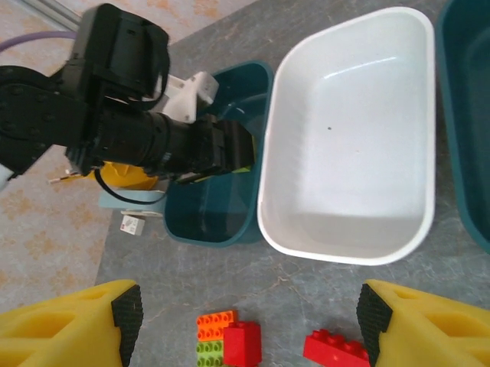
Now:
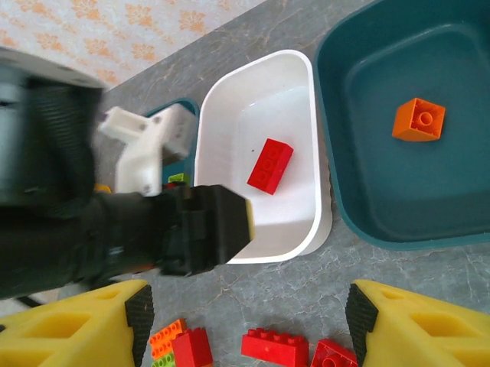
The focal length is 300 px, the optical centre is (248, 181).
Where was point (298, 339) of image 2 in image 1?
hidden
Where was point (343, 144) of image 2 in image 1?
[462, 132]
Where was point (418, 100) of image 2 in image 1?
out of view
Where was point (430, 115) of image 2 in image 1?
out of view
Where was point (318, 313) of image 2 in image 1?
hidden
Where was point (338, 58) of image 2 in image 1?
[467, 20]
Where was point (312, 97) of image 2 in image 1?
[431, 69]
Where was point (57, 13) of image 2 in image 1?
out of view
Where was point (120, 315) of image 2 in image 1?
on the gripper
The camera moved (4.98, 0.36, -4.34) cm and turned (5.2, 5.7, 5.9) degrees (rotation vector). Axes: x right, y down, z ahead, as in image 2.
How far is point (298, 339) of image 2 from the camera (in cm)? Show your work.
In image 1: hidden, so can't triangulate
Estimated depth: about 29.8 cm
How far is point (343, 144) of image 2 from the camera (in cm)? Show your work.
In image 1: (462, 132)
Lens distortion: small
With the camera's turn undone = (462, 132) rotated by (-5.2, -5.7, -5.9) degrees = (413, 143)
Shift in x = 413 - 343 = 70 px
Pixels from centre = 413 - 248 = 165 px
Depth = (focal length * move right - pixels from centre * move ahead) / shift = (300 * 4.98 - 165 * (-4.34)) / 70 = (1494 - (-716.1)) / 70 = 2210.1 / 70 = 31.6 cm
